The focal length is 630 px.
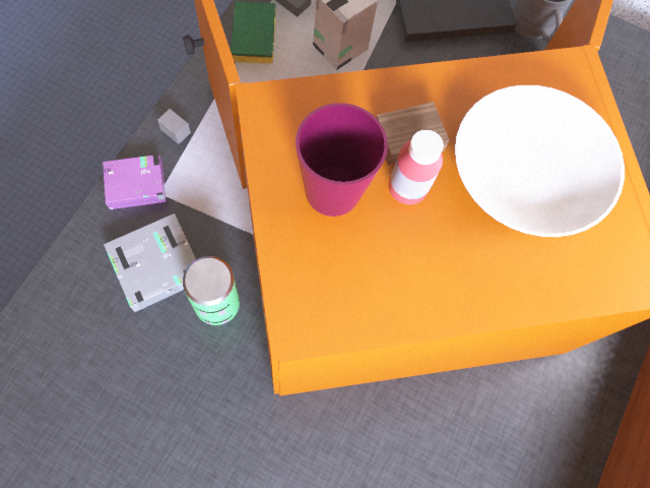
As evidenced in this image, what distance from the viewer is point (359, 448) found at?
859mm

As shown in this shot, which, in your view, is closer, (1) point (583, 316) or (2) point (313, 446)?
(1) point (583, 316)

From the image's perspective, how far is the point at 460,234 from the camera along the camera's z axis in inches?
26.33

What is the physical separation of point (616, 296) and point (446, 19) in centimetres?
61.9

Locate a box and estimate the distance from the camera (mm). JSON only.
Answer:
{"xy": [134, 182], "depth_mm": 940}

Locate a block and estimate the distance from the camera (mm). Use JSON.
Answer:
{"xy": [174, 126], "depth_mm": 972}

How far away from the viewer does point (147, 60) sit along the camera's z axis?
70.58 inches

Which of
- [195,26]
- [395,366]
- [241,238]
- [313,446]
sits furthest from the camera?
[195,26]

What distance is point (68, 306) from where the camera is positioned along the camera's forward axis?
89.7cm

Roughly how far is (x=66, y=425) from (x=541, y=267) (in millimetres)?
643

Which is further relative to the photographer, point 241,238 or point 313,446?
point 241,238

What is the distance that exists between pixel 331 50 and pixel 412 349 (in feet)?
1.875

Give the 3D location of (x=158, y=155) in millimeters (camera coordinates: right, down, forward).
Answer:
(-256, -137, 959)

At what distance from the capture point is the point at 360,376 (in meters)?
0.811

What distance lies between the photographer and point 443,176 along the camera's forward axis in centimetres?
69.1

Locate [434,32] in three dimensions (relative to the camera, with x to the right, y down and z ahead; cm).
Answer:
(18.5, -35.9, 107.6)

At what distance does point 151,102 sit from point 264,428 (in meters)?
1.172

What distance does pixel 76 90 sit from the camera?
174.4cm

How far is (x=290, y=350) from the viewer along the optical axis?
61.5cm
